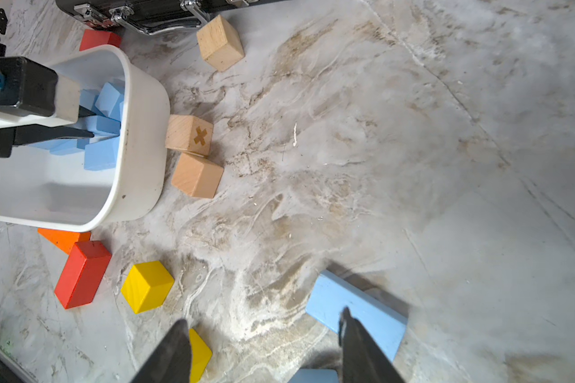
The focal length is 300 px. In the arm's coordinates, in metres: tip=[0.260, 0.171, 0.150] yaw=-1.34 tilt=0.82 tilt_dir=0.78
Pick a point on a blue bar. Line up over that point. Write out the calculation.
Blue bar: pixel (378, 325)
Where the gripper would land: (363, 279)
Error right in the picture ~ 0.011 m
Error up in the picture ~ -0.023 m
Picture right, in the arm's axes = (cos(yaw), sin(yaw)) = (cos(-1.34), sin(-1.34)) = (0.229, -0.973)
Picture up, in the arm's axes = (-sin(yaw), cos(yaw)) = (0.973, 0.229)
Move = error right * picture right + error up * picture up = 0.011 * (0.229, -0.973) + (-0.023) * (0.973, 0.229) = (-0.020, -0.016) m
New position = tip + move = (0.260, 0.171) + (-0.020, -0.016) = (0.240, 0.155) m
Distance to move = sqrt((-0.020)**2 + (-0.016)**2) = 0.026 m
Lined up to begin with (within 0.02 m)? 0.026 >= 0.02, so no
